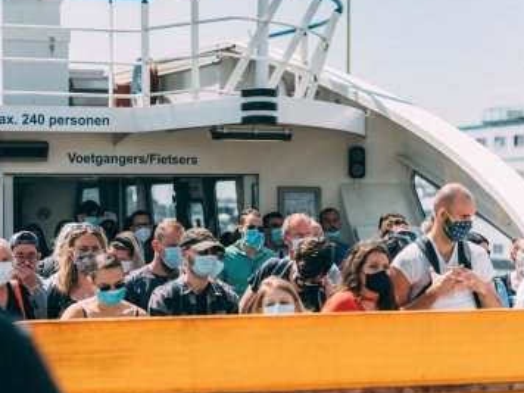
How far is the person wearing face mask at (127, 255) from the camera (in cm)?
807.0
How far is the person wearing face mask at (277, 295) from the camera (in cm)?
506.6
